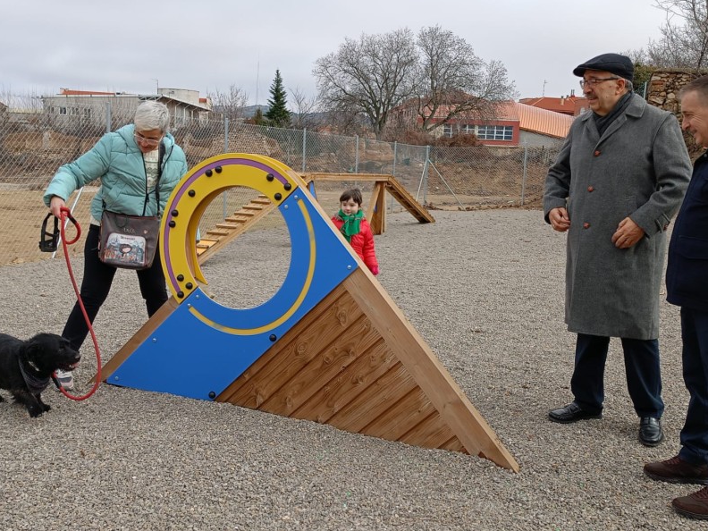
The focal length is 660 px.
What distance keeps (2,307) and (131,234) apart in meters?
2.94

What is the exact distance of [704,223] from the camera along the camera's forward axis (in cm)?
262

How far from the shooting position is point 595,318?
11.0 feet

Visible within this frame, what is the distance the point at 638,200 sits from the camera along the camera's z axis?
10.6 feet

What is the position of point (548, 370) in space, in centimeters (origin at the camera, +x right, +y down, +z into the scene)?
(139, 75, 467)

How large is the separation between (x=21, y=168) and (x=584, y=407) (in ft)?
35.6

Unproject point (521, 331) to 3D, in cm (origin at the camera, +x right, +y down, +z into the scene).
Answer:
(148, 58, 579)

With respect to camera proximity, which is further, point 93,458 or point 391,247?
point 391,247

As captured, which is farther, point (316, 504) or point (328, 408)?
point (328, 408)

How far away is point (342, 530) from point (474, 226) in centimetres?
1294

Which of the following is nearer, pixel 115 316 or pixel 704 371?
pixel 704 371

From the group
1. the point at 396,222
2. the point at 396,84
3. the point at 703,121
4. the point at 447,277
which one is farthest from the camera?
the point at 396,84

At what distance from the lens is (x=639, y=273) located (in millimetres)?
3264

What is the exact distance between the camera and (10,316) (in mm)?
5744

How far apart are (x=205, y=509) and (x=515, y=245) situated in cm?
991

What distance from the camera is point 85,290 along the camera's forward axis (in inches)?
157

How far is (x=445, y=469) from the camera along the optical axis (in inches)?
120

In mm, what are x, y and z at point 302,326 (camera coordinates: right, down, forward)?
(-267, 319, 3451)

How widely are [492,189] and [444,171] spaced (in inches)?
82.0

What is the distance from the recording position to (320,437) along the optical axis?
3.35 m

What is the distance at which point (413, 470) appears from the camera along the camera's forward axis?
9.94 ft

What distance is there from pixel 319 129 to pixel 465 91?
37.1ft

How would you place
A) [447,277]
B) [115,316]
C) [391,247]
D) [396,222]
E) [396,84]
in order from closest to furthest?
1. [115,316]
2. [447,277]
3. [391,247]
4. [396,222]
5. [396,84]
